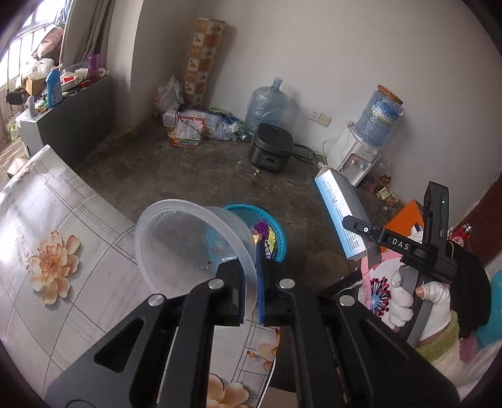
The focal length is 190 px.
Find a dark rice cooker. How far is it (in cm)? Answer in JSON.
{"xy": [272, 145], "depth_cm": 104.8}
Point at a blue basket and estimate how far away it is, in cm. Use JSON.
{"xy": [250, 214], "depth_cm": 68.2}
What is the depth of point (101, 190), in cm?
73.6
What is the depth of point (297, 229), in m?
0.959
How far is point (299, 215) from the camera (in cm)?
102.9
